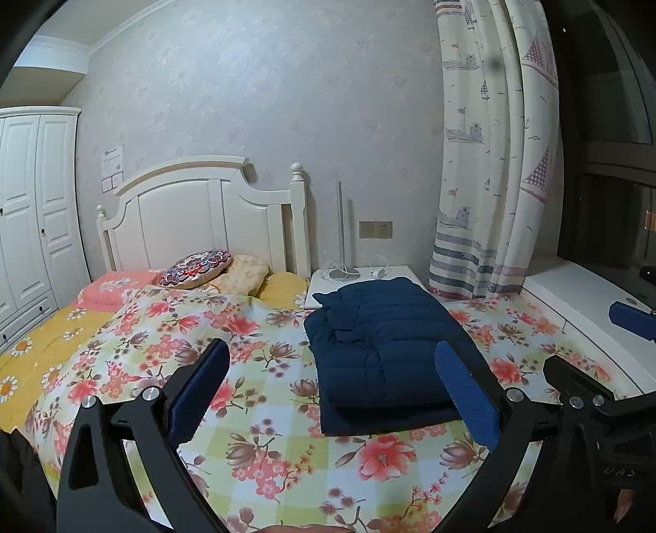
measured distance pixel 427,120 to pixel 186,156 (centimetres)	135
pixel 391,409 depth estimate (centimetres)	31
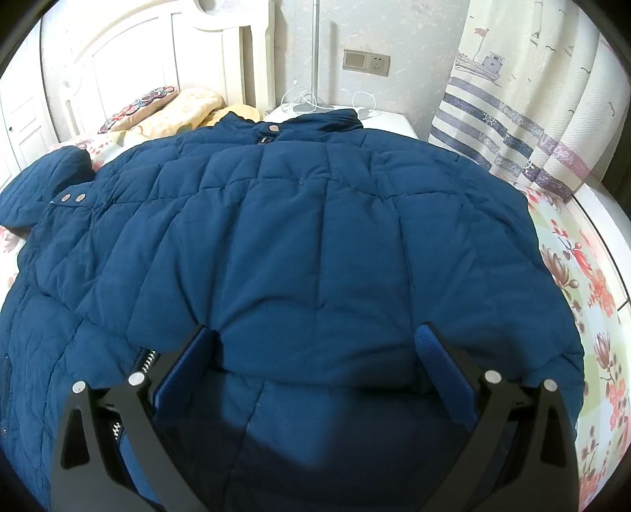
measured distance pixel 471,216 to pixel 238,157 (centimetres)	18
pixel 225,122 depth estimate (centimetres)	27
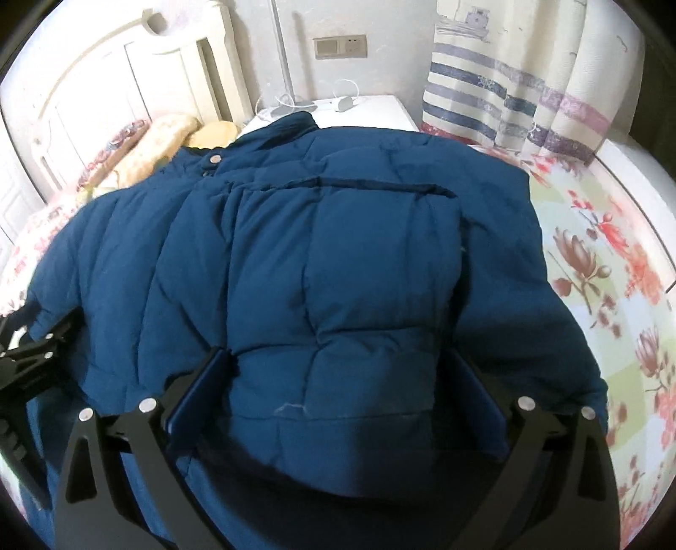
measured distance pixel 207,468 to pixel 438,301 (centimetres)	12
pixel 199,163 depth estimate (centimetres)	23
